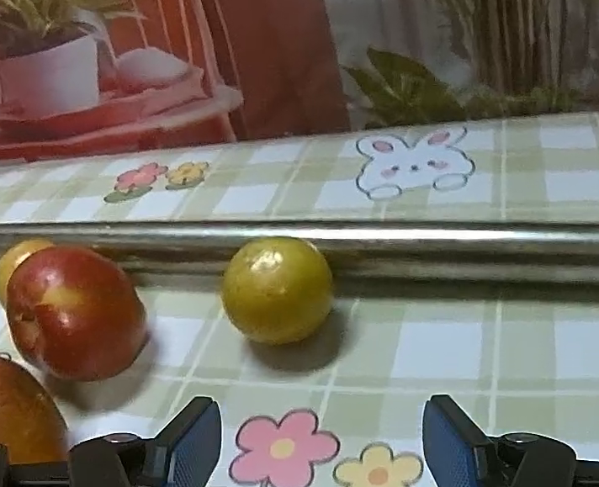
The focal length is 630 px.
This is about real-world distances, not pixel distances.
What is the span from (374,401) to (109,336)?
0.396ft

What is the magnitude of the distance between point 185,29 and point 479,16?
1.013ft

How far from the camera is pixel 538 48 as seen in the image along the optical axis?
0.586 metres

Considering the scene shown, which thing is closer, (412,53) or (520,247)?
(520,247)

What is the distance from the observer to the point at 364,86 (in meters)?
0.653

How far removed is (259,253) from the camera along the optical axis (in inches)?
10.70

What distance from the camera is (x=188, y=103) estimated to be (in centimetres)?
70.1

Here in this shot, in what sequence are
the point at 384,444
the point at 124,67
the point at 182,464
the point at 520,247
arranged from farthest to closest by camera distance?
1. the point at 124,67
2. the point at 520,247
3. the point at 384,444
4. the point at 182,464

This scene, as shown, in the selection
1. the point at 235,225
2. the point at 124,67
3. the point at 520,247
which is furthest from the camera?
the point at 124,67

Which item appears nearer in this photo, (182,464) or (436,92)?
(182,464)

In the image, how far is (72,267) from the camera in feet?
0.920

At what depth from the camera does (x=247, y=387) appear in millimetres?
272

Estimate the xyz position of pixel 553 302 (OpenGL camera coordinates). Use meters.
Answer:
(0.114, -0.026, -0.268)

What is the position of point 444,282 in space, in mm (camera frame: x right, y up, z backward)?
(69, -18, -296)

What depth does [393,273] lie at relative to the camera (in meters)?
0.293

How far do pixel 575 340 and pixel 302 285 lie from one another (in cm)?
11.9

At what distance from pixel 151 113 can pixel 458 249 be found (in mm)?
521

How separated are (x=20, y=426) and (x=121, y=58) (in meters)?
0.547

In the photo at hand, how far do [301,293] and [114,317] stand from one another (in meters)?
0.086

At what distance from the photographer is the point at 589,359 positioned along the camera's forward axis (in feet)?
0.780

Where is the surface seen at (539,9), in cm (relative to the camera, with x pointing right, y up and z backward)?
(23.5, 23.3, -56.2)

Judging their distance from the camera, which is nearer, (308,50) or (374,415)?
(374,415)

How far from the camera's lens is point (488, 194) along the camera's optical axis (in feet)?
1.153
